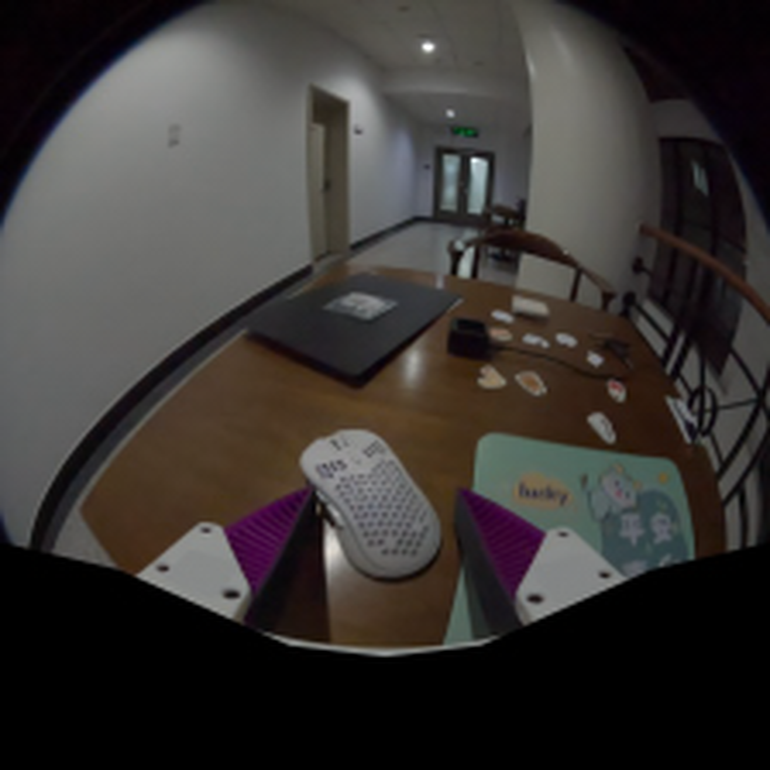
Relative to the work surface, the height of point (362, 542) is 3.7 cm.
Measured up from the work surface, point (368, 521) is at 4.4 cm.
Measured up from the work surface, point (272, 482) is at 0.0 cm.
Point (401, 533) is 3.8 cm above the work surface.
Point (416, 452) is 0.0 cm above the work surface.
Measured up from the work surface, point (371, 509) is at 4.7 cm.
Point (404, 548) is 3.2 cm above the work surface.
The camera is 19.8 cm above the work surface.
